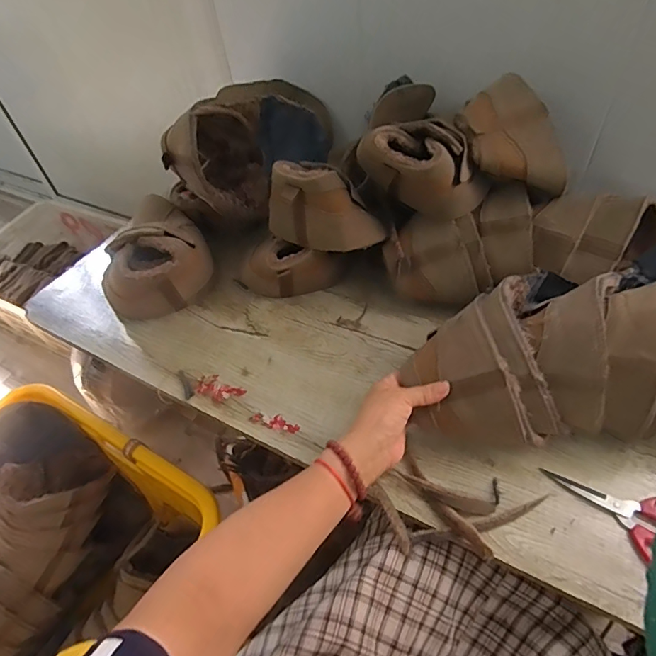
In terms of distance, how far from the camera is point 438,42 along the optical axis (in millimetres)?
757

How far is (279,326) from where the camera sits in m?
0.696

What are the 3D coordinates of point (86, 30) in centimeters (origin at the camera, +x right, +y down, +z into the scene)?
(-75.0, -92.3, 140.1)

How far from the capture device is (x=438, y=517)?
493mm

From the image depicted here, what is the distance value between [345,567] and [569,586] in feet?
0.746

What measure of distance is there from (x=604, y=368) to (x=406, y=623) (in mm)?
324

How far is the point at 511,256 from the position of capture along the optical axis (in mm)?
615

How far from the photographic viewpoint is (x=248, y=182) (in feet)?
2.449

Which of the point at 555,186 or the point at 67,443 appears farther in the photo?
the point at 67,443

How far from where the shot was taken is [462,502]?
0.491 metres

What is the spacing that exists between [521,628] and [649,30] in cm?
79.5

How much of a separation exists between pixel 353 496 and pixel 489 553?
0.150 m

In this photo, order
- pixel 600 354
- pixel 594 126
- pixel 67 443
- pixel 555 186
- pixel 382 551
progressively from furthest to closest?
pixel 67 443
pixel 594 126
pixel 555 186
pixel 382 551
pixel 600 354

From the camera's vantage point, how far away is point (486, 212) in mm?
635

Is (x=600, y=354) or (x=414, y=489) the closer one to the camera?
(x=600, y=354)

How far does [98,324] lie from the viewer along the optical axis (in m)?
0.724

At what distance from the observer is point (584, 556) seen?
0.461 metres

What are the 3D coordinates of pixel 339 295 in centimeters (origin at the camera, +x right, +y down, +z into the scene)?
(1.9, -5.3, 73.0)

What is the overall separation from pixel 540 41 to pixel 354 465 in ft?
2.354

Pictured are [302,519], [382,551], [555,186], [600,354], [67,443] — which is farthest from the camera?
[67,443]

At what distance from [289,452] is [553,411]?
307mm

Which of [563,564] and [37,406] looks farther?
[37,406]

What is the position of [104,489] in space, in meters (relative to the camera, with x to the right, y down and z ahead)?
(-0.414, 0.299, 0.838)
